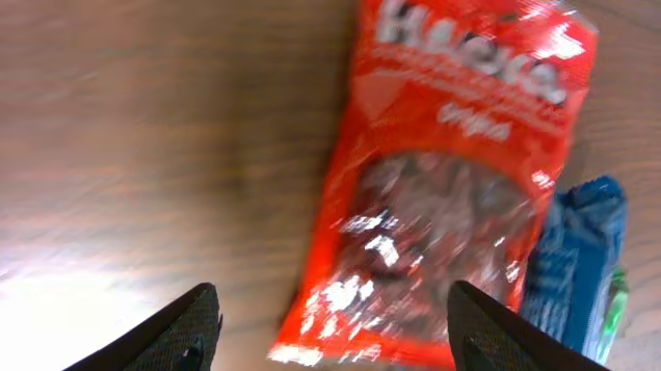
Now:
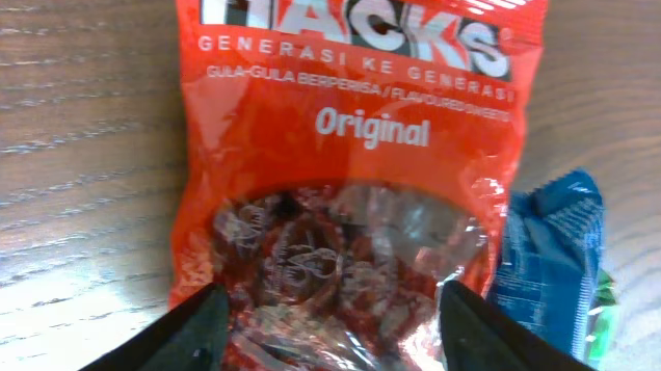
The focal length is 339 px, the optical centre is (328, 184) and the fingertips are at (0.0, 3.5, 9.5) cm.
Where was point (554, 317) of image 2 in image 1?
[580, 274]
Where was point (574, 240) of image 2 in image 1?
[600, 225]
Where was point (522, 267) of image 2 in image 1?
[558, 240]
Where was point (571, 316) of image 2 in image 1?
[593, 279]
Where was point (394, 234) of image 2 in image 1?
[473, 197]
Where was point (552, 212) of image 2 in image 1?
[585, 205]
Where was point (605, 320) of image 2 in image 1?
[619, 302]
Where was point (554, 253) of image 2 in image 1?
[584, 232]
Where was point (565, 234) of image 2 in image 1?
[594, 221]
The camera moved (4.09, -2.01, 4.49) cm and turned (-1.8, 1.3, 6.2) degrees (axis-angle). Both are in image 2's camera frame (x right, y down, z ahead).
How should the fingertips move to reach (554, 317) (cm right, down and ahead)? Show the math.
Match in image 1: (580, 274)
Lens distortion: small
Without the rotation = (580, 274) rotated by (1.8, -1.3, -6.2) degrees = (574, 235)
Shift in y = 235 − 317 = -82 px
Pixels from centre = 235 − 184 = 51 px
Depth = (focal length × move down − pixels from centre × move ahead) ÷ shift = (339 × (-2.01) − 51 × 4.49) ÷ (-82) = (-681.39 − 228.99) ÷ (-82) = -910.38 ÷ (-82) = 11.1 cm
Right of the camera = (x − centre x) × depth ÷ focal length = (554 − 328) × 11.1 ÷ 339 = 7.4 cm
Down from the camera = (y − centre y) × depth ÷ focal length = (317 − 184) × 11.1 ÷ 339 = 4.4 cm
Offset = (right, down, depth) − fingertips = (7.4, 4.4, 11.1) − (0.0, 3.5, 9.5) = (7.4, 0.9, 1.6) cm
Between the fingers? no
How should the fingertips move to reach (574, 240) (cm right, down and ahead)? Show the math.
Match in image 1: (600, 225)
Lens distortion: small
Without the rotation = (600, 225) rotated by (1.8, -1.3, -6.2) degrees = (589, 185)
Shift in y = 185 − 240 = -55 px
Pixels from centre = 185 − 184 = 1 px
Depth = (focal length × move down − pixels from centre × move ahead) ÷ shift = (339 × (-2.01) − 1 × 4.49) ÷ (-55) = (-681.39 − 4.49) ÷ (-55) = -685.88 ÷ (-55) = 12.5 cm
Right of the camera = (x − centre x) × depth ÷ focal length = (574 − 328) × 12.5 ÷ 339 = 9.1 cm
Down from the camera = (y − centre y) × depth ÷ focal length = (240 − 184) × 12.5 ÷ 339 = 2.1 cm
Offset = (right, down, depth) − fingertips = (9.1, 2.1, 12.5) − (0.0, 3.5, 9.5) = (9.1, -1.4, 3.0) cm
Between the fingers? no
